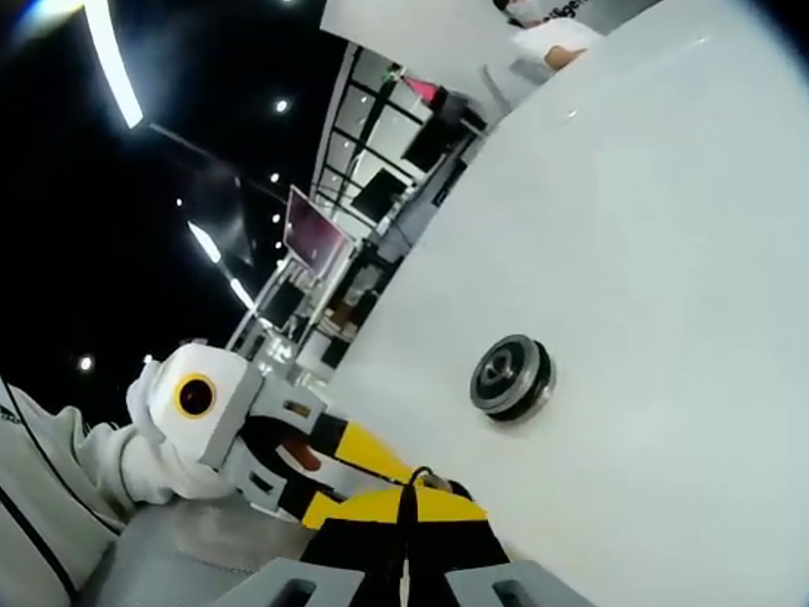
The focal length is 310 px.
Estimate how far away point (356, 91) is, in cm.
282.3
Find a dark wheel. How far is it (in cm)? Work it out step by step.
Location: (510, 374)
Edges: (480, 408), (543, 345)
Span in pixels = √((543 − 480)² + (408 − 345)²) = 89 px
Physical span ≈ 4.0 cm
Depth = focal length × physical span / span in pixels = 310 × 4.0 / 89 = 13.9 cm
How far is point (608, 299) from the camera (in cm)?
12.4
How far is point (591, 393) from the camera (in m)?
0.108
